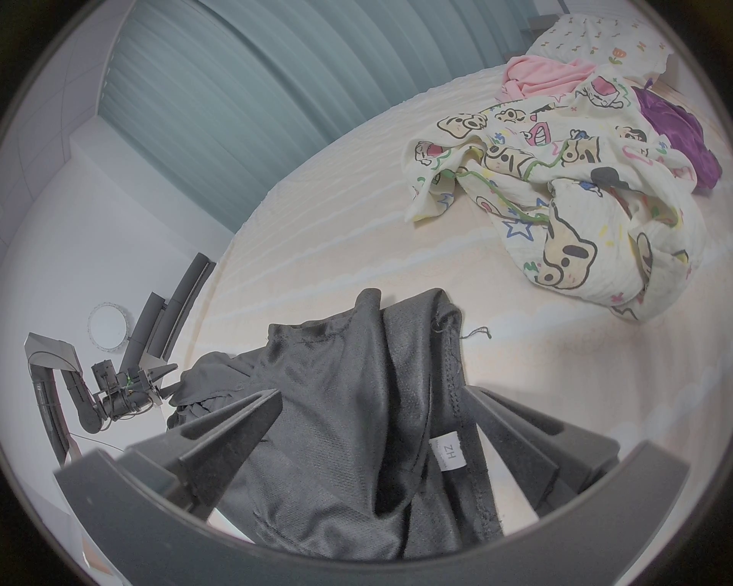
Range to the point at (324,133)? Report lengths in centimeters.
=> Around 117.3 cm.
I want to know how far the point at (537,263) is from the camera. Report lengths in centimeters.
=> The depth is 9.5 cm.
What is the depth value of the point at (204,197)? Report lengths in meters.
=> Around 1.717 m.
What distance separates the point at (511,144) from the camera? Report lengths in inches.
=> About 4.9 in from the camera.
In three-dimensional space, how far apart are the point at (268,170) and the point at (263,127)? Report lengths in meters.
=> That's roughly 0.401 m.
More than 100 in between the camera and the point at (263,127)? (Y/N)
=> N
